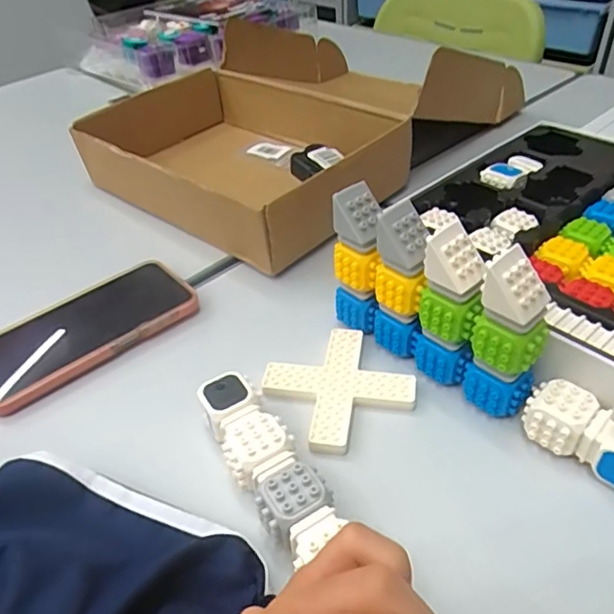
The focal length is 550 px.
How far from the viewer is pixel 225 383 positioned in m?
0.344

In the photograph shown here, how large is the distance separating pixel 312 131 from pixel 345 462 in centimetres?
43.2

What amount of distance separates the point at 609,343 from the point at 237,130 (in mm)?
532

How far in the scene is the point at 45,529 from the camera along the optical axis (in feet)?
0.872

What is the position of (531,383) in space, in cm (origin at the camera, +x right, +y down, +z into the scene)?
(13.9, 4.7, 33.8)

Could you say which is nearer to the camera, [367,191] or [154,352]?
[367,191]

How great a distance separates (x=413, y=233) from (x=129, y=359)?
0.761ft

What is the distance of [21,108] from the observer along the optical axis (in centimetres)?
92.1

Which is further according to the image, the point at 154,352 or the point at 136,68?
the point at 136,68

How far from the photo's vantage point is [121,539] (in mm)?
273

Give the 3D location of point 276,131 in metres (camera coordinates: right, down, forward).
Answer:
(-0.039, -0.220, 0.688)

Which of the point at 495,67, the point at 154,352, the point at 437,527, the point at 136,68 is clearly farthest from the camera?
the point at 136,68

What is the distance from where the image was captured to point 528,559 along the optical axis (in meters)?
0.284

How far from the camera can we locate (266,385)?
378mm

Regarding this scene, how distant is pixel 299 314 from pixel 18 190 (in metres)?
0.879

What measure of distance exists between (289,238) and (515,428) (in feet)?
0.772

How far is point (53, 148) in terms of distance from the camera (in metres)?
0.900

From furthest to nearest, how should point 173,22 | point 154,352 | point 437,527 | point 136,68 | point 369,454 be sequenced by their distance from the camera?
point 173,22 → point 136,68 → point 154,352 → point 369,454 → point 437,527

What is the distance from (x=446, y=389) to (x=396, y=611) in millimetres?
224

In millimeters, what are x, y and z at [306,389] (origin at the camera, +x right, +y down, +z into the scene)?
(0, 56, 374)

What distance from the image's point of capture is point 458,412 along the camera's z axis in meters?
0.359

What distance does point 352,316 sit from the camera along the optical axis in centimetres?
40.7

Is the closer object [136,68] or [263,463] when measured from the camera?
[263,463]
